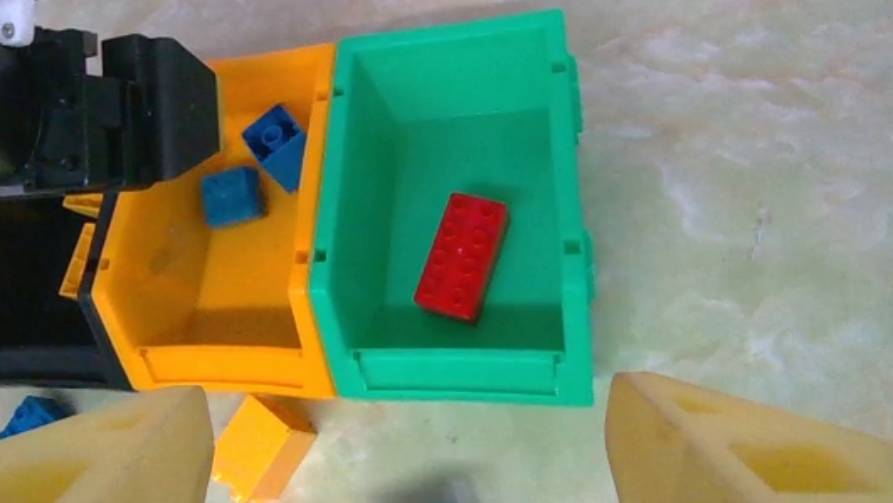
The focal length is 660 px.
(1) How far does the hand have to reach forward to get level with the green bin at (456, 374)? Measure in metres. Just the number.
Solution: 0.160
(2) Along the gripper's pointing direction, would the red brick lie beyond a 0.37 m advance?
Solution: No
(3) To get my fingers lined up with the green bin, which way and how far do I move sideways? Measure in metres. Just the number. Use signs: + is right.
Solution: 0.026
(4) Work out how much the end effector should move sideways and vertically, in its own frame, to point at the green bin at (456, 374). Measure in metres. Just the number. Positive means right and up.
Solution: [0.026, -0.144]
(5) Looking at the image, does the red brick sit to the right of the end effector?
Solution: Yes
